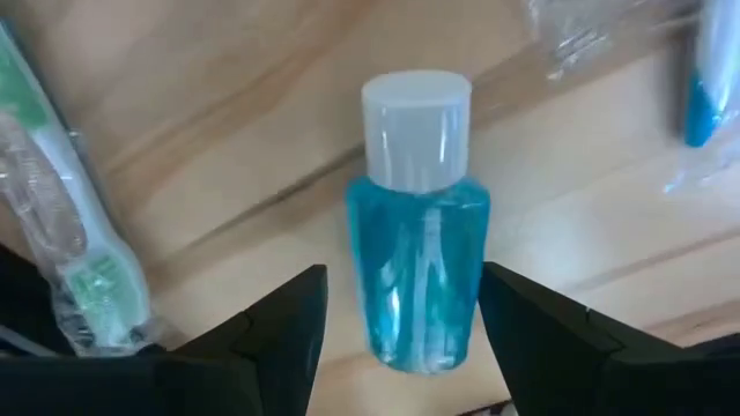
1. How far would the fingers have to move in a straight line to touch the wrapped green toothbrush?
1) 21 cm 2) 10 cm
2
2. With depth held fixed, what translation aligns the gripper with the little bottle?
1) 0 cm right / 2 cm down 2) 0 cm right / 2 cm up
2
